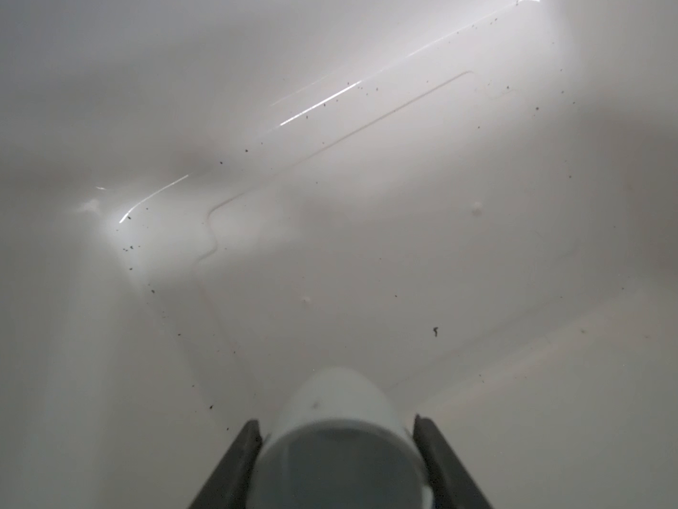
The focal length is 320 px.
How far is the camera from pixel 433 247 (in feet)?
0.625

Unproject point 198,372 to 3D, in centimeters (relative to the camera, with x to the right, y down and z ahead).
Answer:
(-8.3, 6.5, 19.1)

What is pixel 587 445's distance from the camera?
0.697 feet

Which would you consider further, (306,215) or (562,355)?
(562,355)

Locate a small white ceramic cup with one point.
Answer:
[334,468]

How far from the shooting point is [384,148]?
7.19 inches

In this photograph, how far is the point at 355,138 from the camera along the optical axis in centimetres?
18.1

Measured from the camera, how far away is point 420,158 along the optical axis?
18.5 centimetres

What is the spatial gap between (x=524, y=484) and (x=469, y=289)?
0.130 meters

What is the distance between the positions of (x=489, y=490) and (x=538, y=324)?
0.107 meters

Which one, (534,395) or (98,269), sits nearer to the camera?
(98,269)

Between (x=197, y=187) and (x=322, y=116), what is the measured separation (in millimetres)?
79

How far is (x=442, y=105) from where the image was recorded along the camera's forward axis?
18.2 cm

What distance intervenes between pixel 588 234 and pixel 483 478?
159 millimetres

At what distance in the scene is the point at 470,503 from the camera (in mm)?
65

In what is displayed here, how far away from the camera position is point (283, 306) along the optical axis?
7.42 inches

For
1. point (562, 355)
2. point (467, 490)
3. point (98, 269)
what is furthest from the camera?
point (562, 355)

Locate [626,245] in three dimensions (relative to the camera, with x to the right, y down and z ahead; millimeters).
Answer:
(177, -5, 198)
